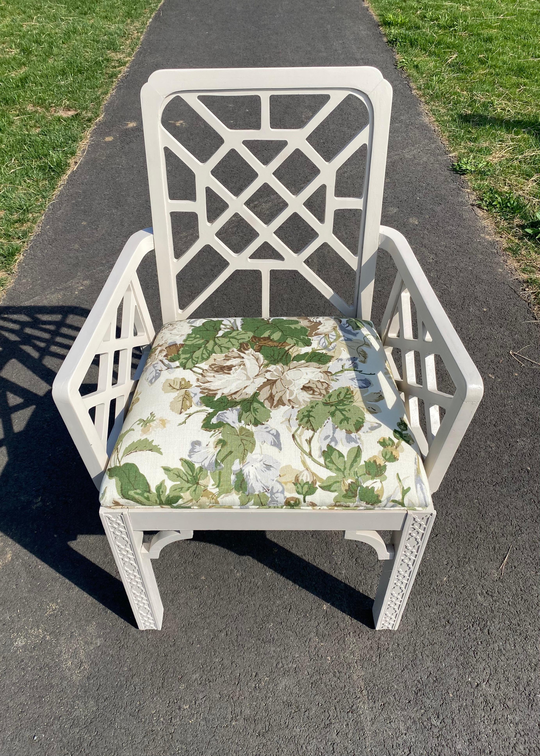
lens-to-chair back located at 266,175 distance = 1.4 m
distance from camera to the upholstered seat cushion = 1.2 m
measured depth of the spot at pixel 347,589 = 1.4 m
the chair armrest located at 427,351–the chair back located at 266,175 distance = 0.5 m
